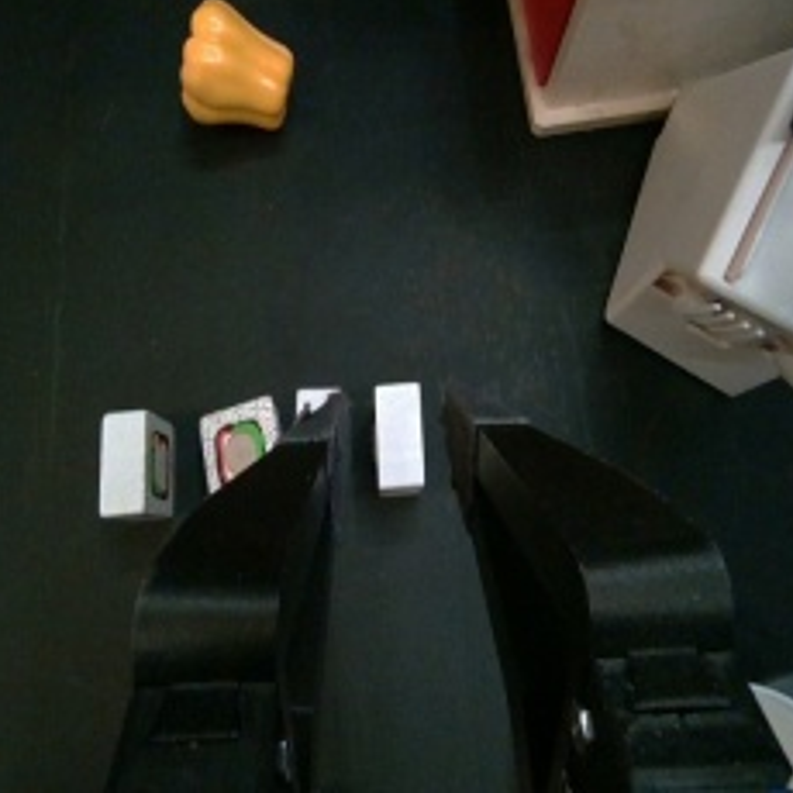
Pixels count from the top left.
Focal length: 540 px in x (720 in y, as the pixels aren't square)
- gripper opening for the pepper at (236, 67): 58 mm
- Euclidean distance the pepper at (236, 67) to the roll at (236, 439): 153 mm
